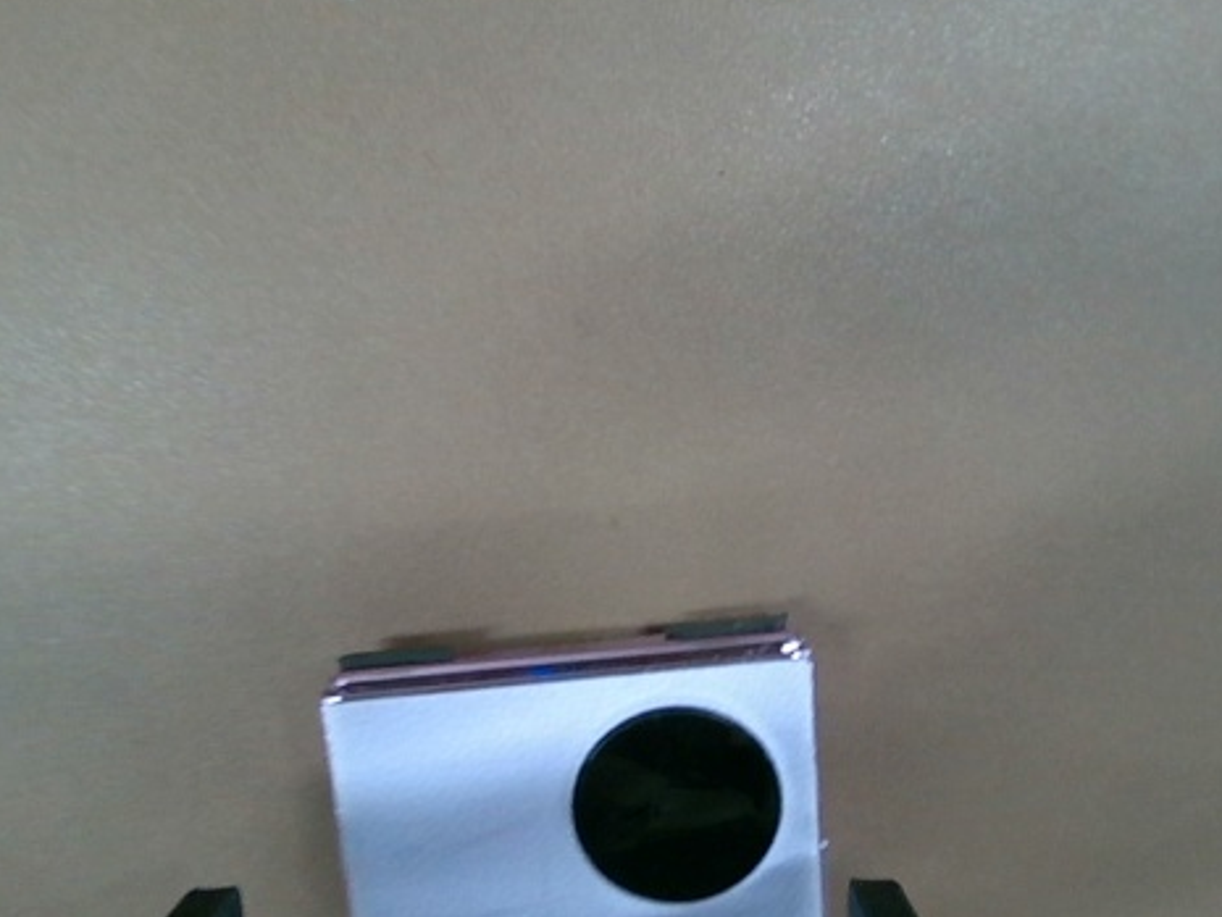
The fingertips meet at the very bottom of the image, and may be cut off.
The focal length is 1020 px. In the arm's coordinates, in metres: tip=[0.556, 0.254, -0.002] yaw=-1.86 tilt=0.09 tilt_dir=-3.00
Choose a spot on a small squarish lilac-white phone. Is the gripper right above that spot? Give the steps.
Small squarish lilac-white phone: pixel (555, 889)
Going straight down, the gripper lands at: (551, 903)
Gap right in the image ≈ 0.000 m
Gap up in the image ≈ 0.005 m
Image right, in the arm's axes = (cos(yaw), sin(yaw)) = (cos(-1.86), sin(-1.86)) = (-0.285, -0.958)
Image up, in the arm's axes = (-sin(yaw), cos(yaw)) = (0.958, -0.285)
Move = gap right × image right + gap up × image up = 0.000 × (-0.285, -0.958) + 0.005 × (0.958, -0.285) = (0.005, -0.001) m
Goal = tip + move = (0.556, 0.254) + (0.005, -0.001) = (0.561, 0.253) m
Length of the move = √(0.005² + (-0.001)²) = 0.005 m
Lined up (within 0.02 m)? 0.005 < 0.02, so yes
